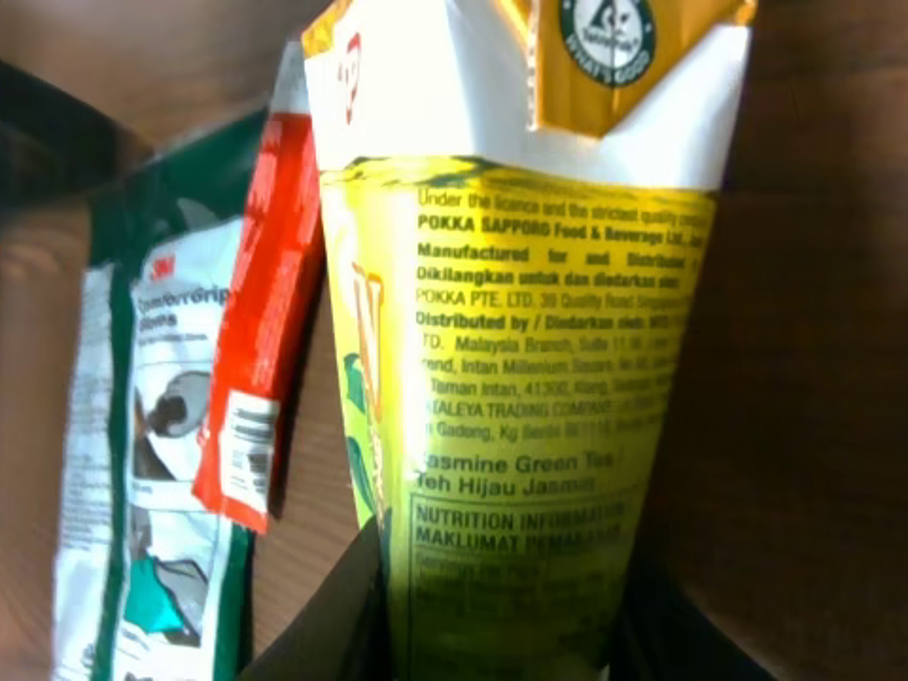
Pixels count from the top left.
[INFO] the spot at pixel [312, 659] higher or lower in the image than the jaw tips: lower
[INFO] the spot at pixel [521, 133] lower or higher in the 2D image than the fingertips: higher
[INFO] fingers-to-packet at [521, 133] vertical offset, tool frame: up 2.6 inches
